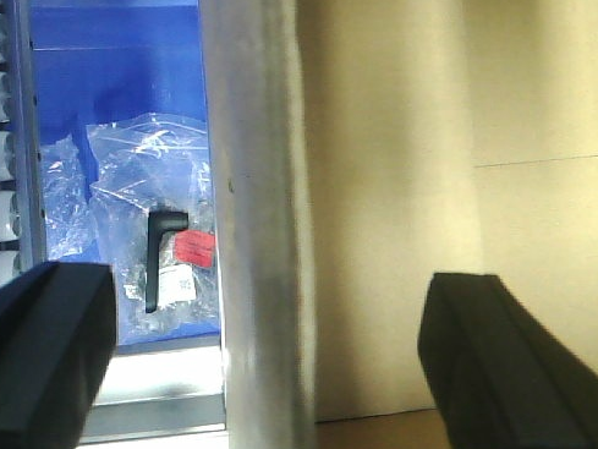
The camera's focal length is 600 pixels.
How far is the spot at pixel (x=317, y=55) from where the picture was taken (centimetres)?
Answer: 33 cm
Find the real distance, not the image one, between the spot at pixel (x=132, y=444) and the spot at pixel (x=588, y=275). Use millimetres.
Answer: 278 mm
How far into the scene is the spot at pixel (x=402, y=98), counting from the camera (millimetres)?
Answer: 339 mm
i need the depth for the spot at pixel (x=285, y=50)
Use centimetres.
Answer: 6 cm
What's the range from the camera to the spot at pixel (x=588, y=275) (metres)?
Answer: 0.36 m
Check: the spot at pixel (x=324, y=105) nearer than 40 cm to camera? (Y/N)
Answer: Y
